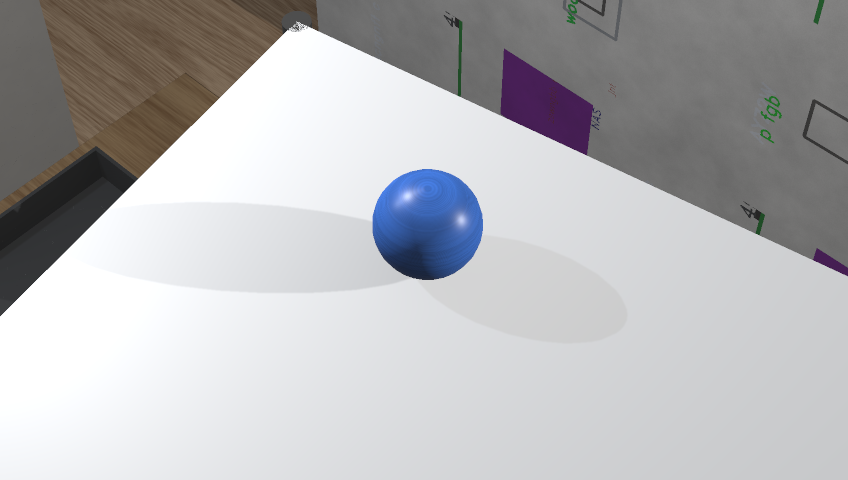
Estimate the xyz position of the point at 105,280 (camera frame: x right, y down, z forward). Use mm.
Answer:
(-116, 15, 548)

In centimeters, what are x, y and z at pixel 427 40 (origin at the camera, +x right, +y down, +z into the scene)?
(0.3, -18.4, 138.4)

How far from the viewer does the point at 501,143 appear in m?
0.589

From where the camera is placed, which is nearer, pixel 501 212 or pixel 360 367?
pixel 360 367

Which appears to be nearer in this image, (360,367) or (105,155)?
(360,367)

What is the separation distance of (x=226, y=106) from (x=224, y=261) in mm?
79

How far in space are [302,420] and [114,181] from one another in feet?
2.637

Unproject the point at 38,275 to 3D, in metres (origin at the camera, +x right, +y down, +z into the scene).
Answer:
(-0.314, 0.029, 1.223)

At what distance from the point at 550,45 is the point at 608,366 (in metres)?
0.761

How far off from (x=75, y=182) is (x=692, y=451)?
862mm

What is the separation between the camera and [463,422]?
510 mm

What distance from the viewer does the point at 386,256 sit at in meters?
0.531

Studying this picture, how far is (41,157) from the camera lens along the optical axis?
1.683 m

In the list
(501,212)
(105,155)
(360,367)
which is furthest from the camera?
(105,155)

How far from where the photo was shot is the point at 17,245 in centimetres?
124.2

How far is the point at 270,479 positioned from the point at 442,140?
16.1 centimetres

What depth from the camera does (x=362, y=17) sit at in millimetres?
1441

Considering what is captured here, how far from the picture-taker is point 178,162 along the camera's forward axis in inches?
22.97

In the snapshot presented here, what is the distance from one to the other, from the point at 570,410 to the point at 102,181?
0.845 meters

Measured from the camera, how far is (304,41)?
62.5 centimetres

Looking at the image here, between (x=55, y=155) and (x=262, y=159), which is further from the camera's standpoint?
(x=55, y=155)

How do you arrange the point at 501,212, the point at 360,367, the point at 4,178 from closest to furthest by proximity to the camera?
the point at 360,367 < the point at 501,212 < the point at 4,178

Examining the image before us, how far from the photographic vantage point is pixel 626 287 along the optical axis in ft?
1.789
